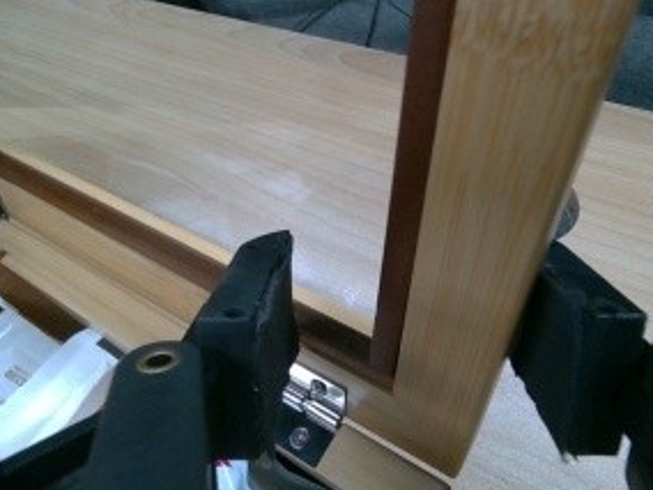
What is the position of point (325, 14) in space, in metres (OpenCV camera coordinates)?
(-0.002, -0.724, 1.554)

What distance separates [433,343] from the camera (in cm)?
7.6

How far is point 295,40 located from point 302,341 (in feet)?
0.91

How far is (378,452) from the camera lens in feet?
0.36

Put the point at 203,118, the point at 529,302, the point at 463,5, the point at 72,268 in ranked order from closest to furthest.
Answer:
the point at 463,5 → the point at 529,302 → the point at 72,268 → the point at 203,118

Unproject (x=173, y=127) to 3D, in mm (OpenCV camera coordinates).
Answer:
(-91, -71, 304)

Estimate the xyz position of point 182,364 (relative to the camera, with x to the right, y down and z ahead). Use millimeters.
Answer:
(-18, 15, 66)

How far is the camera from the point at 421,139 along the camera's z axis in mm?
60

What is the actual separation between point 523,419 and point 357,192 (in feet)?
0.42

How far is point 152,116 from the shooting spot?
1.028 ft

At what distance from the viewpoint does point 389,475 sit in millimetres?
107

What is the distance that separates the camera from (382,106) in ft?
0.94

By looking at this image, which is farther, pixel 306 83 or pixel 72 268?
pixel 306 83

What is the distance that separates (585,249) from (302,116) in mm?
169

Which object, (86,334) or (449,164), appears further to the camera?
(86,334)

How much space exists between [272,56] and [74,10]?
0.643ft

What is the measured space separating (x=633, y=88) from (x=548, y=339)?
1.37 metres

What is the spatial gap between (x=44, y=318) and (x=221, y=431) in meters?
0.12

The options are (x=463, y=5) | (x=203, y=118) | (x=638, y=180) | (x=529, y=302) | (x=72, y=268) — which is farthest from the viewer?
(x=203, y=118)

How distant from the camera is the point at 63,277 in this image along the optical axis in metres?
0.15

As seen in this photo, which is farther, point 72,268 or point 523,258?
point 72,268

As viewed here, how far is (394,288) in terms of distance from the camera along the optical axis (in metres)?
0.08

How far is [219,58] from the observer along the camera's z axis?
339mm
